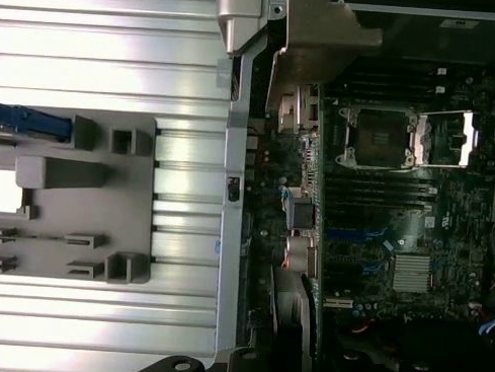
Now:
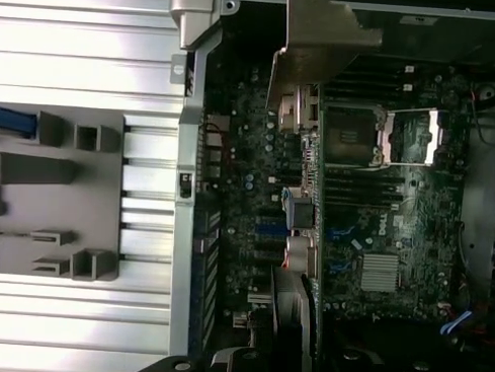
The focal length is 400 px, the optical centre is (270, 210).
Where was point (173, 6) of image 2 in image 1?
[220, 11]
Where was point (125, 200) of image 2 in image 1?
[156, 202]
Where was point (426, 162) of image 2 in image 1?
[461, 164]
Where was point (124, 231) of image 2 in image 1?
[154, 234]
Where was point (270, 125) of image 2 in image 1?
hidden
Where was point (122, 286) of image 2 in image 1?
[156, 288]
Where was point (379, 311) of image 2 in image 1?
[410, 312]
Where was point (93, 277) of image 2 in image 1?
[128, 280]
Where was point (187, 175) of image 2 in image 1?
[233, 179]
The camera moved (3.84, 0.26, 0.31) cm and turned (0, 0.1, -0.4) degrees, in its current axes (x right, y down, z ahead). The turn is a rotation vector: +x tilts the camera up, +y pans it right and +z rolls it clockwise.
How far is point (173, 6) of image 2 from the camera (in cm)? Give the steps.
Match in image 1: (220, 11)
Lens distortion: small
Without the rotation = (220, 11) rotated by (0, -0.1, 0.4) degrees = (221, 11)
Disparity in x = 221 - 173 = 48 px
Pixels from centre = 221 - 270 = -49 px
Depth = (focal length * move right - pixels from centre * move ahead) / disparity = (400 * 3.84 - (-49) * 0.31) / 48 = (1536 - (-15.19)) / 48 = 1551.19 / 48 = 32.3 cm
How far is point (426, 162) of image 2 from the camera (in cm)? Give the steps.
Match in image 1: (461, 164)
Lens distortion: small
Without the rotation = (461, 164) rotated by (0, -0.1, 0.4) degrees = (460, 165)
Disparity in x = 460 - 426 = 34 px
Pixels from centre = 460 - 270 = 190 px
Depth = (focal length * move right - pixels from centre * move ahead) / disparity = (400 * 3.84 - 190 * 0.31) / 34 = (1536 - 58.9) / 34 = 1477.1 / 34 = 43.4 cm
